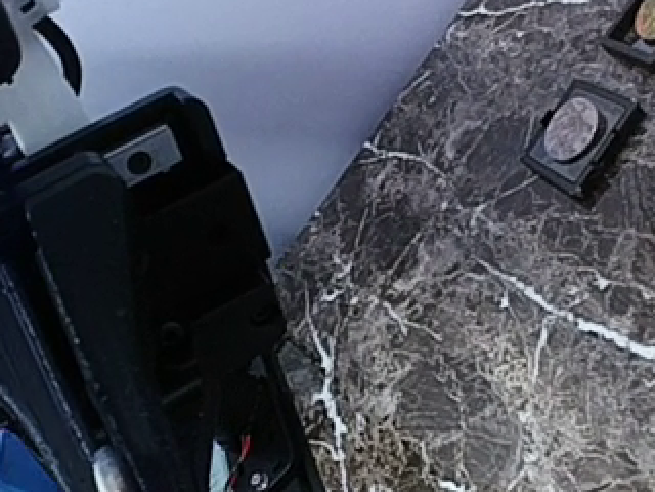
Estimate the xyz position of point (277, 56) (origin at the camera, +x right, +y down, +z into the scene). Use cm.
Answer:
(-4.5, -18.3, 66.4)

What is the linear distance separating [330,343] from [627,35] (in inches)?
12.59

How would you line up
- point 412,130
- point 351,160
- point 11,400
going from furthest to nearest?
point 351,160, point 412,130, point 11,400

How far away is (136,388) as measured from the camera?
107 mm

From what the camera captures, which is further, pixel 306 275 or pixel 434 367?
pixel 306 275

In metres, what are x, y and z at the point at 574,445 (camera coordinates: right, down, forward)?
(0.124, 0.096, 0.324)

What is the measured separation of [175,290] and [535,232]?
0.31 m

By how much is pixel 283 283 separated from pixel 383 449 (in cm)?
27.2

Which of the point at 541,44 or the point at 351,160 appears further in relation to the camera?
the point at 351,160

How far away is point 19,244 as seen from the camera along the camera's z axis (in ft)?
0.42

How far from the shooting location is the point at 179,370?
15.2 cm

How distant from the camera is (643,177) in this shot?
0.37 meters

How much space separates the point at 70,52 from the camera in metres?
0.16

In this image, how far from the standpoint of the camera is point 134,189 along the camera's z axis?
159 mm

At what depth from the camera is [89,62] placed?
616 mm

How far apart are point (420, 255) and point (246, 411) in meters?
0.19

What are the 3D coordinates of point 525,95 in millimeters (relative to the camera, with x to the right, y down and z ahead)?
(151, -111, 508)

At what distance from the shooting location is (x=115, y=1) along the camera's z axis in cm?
60.2

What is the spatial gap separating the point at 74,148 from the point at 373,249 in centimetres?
43.4

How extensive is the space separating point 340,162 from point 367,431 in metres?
0.34

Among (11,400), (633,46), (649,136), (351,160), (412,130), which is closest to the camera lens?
(11,400)

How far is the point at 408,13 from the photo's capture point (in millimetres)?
683
